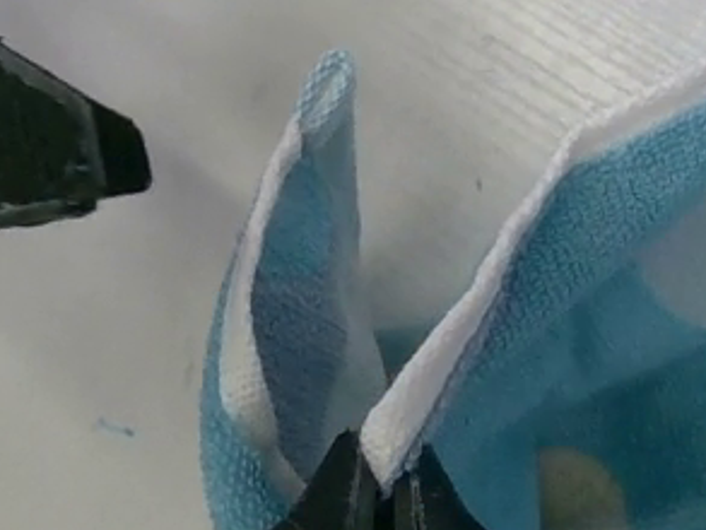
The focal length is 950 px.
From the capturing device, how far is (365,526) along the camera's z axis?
10.4 centimetres

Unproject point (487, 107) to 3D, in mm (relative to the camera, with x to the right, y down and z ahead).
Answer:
(33, -38, 235)

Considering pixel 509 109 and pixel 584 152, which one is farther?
pixel 509 109

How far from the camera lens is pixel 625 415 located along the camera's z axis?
0.202 metres

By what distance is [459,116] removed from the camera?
239 millimetres

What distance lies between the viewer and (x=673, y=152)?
0.164 metres

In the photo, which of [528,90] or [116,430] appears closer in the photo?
[528,90]

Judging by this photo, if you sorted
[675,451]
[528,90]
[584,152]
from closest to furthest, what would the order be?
[584,152], [675,451], [528,90]

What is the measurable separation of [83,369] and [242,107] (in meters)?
0.092

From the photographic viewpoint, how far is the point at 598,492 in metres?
0.203

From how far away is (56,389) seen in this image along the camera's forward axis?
29.0cm

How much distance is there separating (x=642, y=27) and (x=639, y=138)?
69 millimetres

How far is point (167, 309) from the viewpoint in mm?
274

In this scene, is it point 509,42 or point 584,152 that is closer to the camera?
point 584,152

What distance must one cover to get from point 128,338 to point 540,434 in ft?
0.431

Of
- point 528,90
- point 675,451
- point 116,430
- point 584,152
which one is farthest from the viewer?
point 116,430

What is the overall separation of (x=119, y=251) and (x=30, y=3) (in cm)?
9.3

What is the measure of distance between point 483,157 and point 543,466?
77 millimetres

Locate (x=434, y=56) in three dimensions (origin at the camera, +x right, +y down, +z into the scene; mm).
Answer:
(21, -52, 244)

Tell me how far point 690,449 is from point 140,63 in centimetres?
19.2

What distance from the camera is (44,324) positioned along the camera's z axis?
0.296 metres

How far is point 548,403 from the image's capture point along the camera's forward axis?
0.659 feet

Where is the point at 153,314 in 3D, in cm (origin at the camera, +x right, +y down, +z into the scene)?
(-5.7, 1.5, 27.6)
